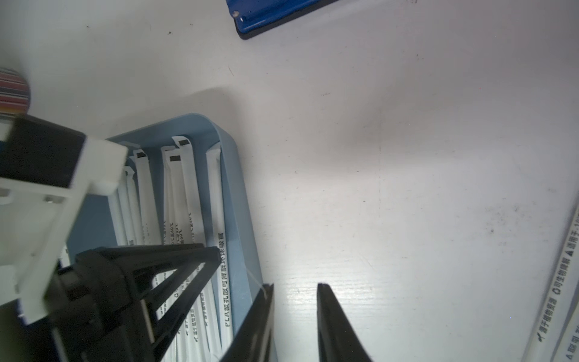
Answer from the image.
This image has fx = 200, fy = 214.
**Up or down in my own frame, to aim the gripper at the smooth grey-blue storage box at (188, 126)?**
Up.

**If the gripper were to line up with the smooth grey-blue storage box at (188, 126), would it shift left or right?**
left

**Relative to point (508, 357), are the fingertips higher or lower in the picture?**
Higher.

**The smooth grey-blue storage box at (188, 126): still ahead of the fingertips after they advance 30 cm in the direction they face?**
No.

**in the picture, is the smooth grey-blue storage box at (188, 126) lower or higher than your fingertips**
Higher.

